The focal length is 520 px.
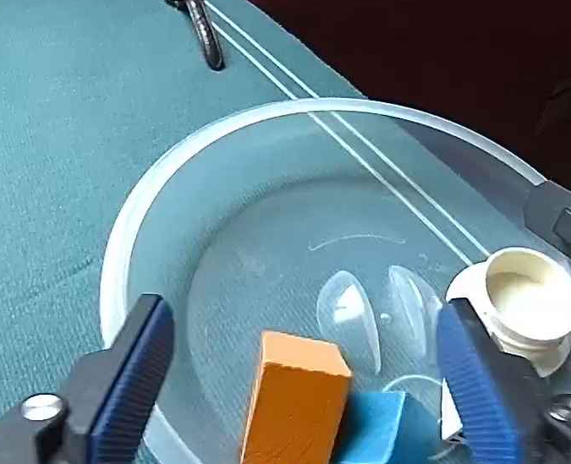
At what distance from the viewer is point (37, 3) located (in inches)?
14.06

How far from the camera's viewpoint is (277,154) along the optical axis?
262mm

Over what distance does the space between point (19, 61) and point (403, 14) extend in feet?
1.32

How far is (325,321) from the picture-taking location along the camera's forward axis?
216 mm

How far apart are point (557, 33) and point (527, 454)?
99.1 centimetres

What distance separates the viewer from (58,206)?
0.23 m

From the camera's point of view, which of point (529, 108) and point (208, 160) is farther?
point (529, 108)

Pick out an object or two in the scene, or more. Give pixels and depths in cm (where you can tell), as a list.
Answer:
- clear plastic bowl [216, 153]
- cream round lid [525, 297]: 22.1 cm
- blue block [386, 436]: 16.6 cm
- wristwatch [197, 13]: 34.1 cm
- orange block [294, 405]: 16.1 cm

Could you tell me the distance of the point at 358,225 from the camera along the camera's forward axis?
0.26 meters

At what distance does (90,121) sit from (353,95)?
16.9cm

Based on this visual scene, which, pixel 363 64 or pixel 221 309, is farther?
pixel 363 64

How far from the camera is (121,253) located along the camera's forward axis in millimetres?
183

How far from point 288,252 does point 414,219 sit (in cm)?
7.2

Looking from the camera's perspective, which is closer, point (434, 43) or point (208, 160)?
point (208, 160)

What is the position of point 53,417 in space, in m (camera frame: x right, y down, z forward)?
(-0.037, 0.031, 0.075)

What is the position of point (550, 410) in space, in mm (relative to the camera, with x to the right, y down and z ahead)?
(43, 31, 75)

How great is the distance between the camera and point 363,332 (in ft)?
0.70

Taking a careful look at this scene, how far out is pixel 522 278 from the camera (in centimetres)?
22.6
